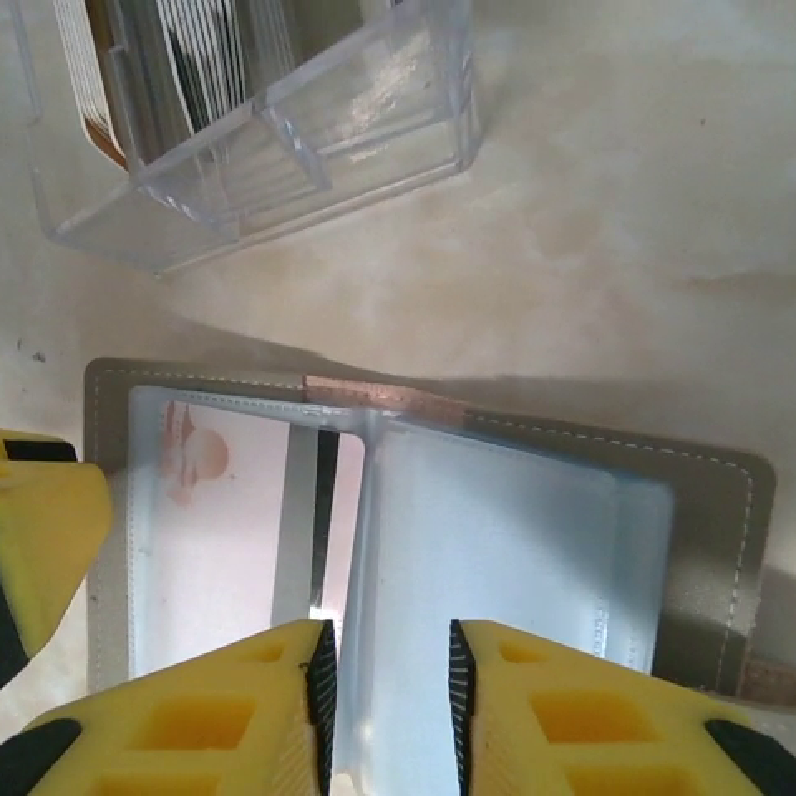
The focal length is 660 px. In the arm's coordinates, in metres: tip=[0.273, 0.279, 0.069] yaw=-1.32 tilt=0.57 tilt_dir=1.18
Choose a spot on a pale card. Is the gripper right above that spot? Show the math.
Pale card: pixel (234, 531)
Spot straight below the gripper: (499, 546)
Offset right in the picture ≈ -0.068 m
Offset up in the picture ≈ -0.005 m, ignoring height (the point only appears above the landing spot because of the viewpoint)
Picture right, in the arm's axes = (cos(yaw), sin(yaw)) = (cos(-1.32), sin(-1.32)) = (0.248, -0.969)
Picture up, in the arm's axes = (-sin(yaw), cos(yaw)) = (0.969, 0.248)
Move = offset right × picture right + offset up × picture up = -0.068 × (0.248, -0.969) + (-0.005) × (0.969, 0.248) = (-0.022, 0.065) m
Target = tip + move = (0.273, 0.279) + (-0.022, 0.065) = (0.251, 0.344) m
Distance to move = √((-0.022)² + 0.065²) = 0.069 m
Lined up (within 0.02 m)? 0.069 ≥ 0.02, so no
